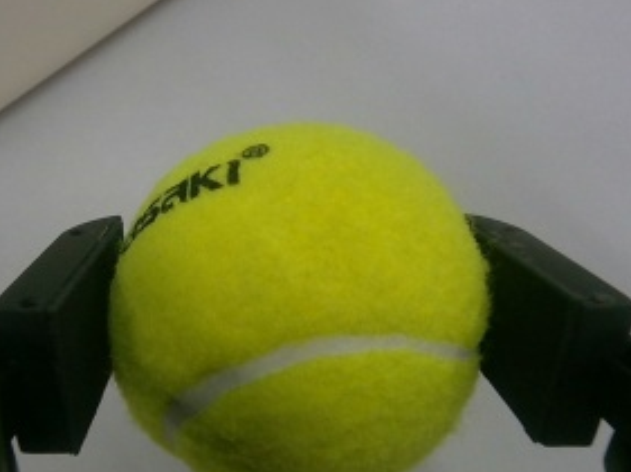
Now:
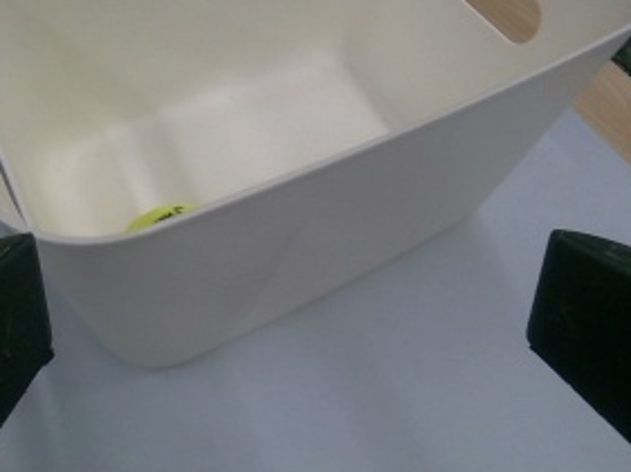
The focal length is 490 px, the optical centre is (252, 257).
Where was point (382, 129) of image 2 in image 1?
out of view
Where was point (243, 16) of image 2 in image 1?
out of view
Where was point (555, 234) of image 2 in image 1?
on the gripper
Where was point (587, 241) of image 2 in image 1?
on the gripper
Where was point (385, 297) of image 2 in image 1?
[205, 30]
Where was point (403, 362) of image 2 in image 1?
[233, 93]
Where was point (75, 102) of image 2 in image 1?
out of view
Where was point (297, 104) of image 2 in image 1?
out of view
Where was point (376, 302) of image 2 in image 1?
[194, 38]
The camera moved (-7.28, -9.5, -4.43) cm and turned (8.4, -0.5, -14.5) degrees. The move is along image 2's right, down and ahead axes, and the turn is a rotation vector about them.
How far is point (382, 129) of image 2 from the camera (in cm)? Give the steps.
Match in image 1: out of view, so can't triangulate
Depth by eye ≈ 33.5 cm
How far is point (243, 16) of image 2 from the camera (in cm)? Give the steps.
Match in image 1: out of view, so can't triangulate
Depth by eye ≈ 30.8 cm
